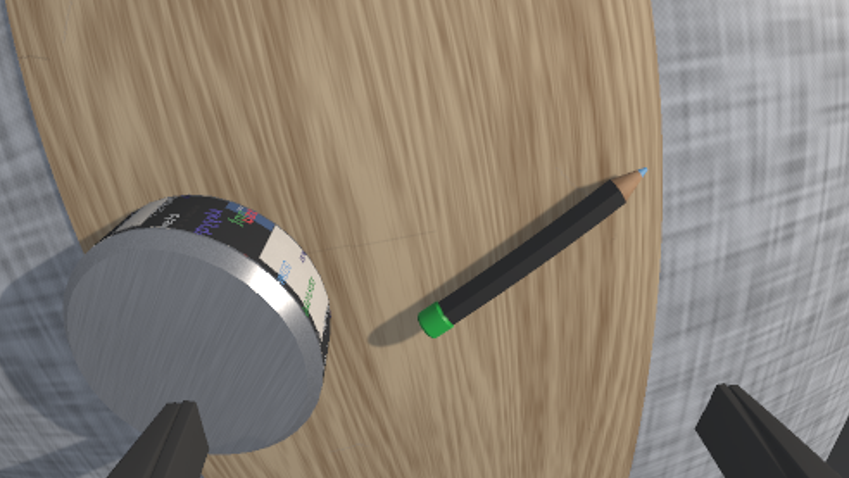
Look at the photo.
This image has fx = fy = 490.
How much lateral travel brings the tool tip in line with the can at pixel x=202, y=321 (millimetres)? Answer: 64 millimetres to the left
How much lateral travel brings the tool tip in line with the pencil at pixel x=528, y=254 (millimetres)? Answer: 30 millimetres to the right
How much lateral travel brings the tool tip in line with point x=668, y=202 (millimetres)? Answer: 85 millimetres to the right
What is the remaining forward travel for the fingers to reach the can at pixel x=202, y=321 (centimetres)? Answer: 4.9 centimetres
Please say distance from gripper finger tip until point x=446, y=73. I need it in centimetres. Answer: 9.7 centimetres
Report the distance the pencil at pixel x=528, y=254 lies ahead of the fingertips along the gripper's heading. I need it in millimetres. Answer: 74 millimetres
